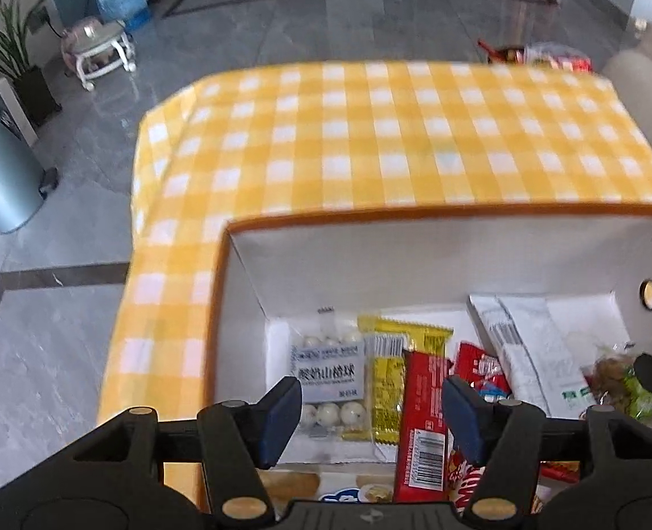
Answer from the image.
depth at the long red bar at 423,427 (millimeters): 213
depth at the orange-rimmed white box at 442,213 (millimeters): 226
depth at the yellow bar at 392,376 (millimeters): 270
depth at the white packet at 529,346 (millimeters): 250
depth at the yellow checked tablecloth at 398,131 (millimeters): 434
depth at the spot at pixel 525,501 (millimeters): 57
